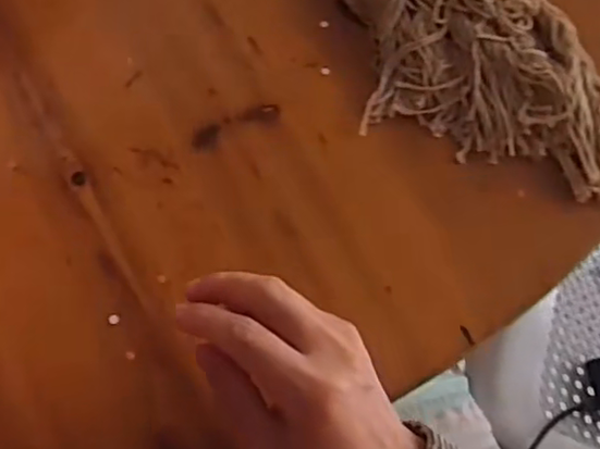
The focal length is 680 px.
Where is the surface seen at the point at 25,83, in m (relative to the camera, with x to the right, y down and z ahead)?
(-0.184, -0.095, 0.431)

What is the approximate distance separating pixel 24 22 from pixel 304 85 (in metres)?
0.20

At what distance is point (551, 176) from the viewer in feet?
1.50

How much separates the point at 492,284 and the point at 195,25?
25.9 centimetres

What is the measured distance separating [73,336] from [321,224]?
6.47 inches

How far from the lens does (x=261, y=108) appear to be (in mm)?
450

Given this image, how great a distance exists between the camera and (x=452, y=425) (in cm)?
69.1

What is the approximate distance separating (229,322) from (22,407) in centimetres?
15.2

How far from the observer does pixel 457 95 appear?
45.7 cm

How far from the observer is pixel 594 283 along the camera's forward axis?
838 millimetres

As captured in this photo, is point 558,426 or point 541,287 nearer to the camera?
point 541,287

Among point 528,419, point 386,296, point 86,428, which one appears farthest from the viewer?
point 528,419

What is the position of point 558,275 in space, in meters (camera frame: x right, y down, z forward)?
(0.158, 0.029, 0.445)

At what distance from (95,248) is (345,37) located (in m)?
0.22

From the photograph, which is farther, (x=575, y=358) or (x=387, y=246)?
(x=575, y=358)

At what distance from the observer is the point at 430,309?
16.77 inches

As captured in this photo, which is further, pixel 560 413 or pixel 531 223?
pixel 560 413

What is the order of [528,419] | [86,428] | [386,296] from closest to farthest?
[86,428]
[386,296]
[528,419]

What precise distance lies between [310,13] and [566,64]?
17.5cm

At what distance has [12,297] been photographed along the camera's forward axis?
39.3cm

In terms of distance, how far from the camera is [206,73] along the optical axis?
0.45 metres

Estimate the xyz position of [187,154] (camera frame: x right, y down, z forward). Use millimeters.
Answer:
(-73, -46, 431)

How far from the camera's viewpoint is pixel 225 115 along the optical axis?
442mm
